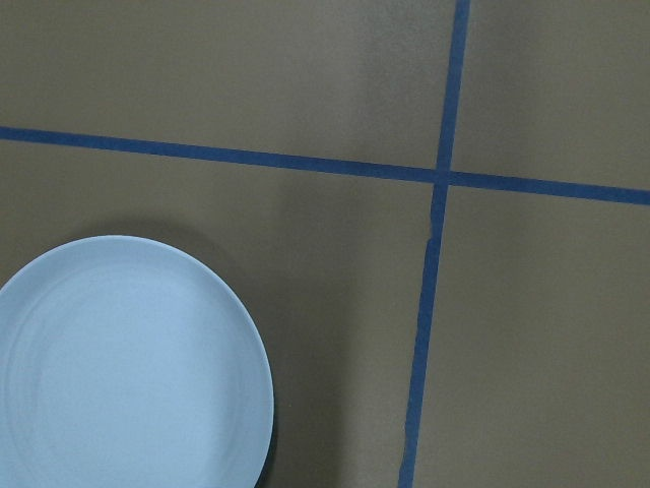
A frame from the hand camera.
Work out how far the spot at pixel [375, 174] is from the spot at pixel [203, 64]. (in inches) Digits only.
6.1
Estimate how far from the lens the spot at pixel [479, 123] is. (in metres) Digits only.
0.337
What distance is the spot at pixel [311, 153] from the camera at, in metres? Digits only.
0.347
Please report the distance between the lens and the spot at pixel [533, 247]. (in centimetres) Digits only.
33.0
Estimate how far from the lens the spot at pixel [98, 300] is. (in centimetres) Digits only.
35.0
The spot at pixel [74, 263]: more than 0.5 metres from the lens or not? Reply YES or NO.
NO.
